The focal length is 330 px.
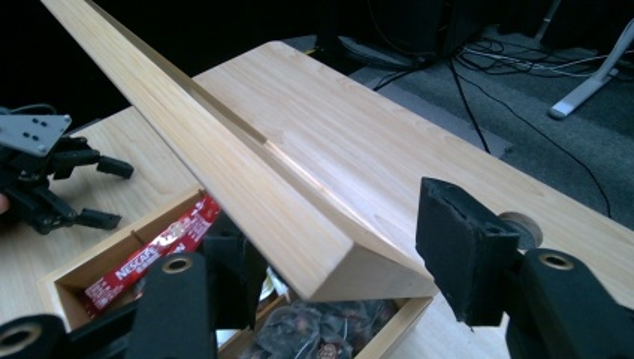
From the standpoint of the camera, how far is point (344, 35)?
1.737 metres

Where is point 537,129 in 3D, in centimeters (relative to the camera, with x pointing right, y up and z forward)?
(93.7, 21.6, 136.0)

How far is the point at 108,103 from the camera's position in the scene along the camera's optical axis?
1.080m

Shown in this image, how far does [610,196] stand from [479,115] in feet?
1.808

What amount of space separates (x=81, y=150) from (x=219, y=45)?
0.952m

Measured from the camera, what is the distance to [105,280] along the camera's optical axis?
11.39 inches

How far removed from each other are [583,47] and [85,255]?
7.358 ft

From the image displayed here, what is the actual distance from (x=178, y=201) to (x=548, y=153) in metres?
1.430

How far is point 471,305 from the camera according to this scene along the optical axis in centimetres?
7.3

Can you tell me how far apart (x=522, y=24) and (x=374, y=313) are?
7.060ft

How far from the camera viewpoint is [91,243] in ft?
1.226

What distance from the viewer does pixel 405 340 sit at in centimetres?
29.3

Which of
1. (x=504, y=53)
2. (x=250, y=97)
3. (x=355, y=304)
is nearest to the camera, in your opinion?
(x=355, y=304)

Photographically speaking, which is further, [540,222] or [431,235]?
[540,222]

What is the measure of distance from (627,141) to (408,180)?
1438 mm

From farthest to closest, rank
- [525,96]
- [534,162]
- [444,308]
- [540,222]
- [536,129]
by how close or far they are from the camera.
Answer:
[525,96] > [536,129] > [534,162] > [540,222] > [444,308]

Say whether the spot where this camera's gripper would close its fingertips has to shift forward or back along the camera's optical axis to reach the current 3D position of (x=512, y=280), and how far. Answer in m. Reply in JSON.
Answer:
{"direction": "back", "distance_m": 0.046}

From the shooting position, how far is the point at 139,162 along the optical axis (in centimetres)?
45.3

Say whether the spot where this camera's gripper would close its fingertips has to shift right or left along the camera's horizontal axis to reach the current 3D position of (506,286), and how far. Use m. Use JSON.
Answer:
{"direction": "right", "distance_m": 0.031}

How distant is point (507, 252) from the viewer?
68mm

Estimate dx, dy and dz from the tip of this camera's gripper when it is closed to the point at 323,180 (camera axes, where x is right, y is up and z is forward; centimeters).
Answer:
(0.1, 0.9, 30.3)

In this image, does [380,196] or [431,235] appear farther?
[380,196]

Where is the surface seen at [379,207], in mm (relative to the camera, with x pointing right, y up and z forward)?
(75, -32, 386)

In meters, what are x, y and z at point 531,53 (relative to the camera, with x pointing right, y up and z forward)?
(1.153, 0.681, 1.720)

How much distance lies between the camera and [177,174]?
434 mm

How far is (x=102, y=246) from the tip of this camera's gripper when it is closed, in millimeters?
268
